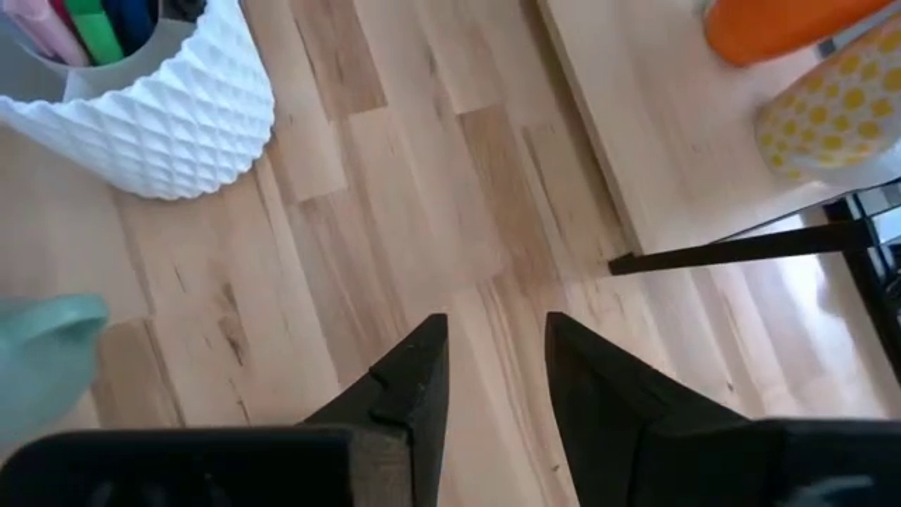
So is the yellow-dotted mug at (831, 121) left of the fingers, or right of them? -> right
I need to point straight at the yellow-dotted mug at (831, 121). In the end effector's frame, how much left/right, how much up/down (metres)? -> 0.207 metres to the right; 0.036 metres up
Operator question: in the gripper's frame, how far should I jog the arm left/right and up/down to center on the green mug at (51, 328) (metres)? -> 0.187 metres to the left; 0.042 metres down
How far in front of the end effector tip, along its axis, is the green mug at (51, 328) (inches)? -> 3.0 inches
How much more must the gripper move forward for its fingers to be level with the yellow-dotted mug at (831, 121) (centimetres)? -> 18.0 centimetres
